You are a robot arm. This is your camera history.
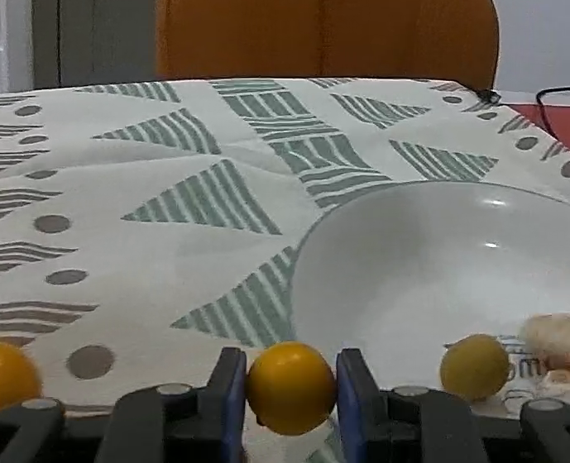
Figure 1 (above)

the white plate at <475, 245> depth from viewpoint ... 29 centimetres
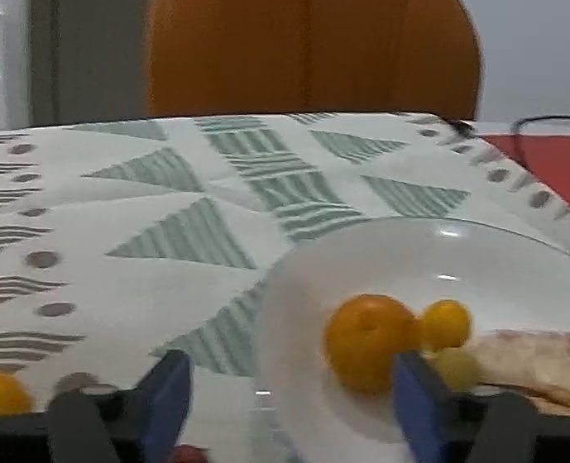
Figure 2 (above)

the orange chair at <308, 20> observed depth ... 77 centimetres
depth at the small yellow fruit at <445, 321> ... 28 centimetres
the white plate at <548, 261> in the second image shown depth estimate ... 32 centimetres
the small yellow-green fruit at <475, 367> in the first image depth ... 22 centimetres
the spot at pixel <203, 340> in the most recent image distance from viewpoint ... 28 centimetres
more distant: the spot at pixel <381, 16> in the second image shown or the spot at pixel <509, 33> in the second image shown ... the spot at pixel <509, 33> in the second image shown
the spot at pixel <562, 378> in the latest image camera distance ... 26 centimetres
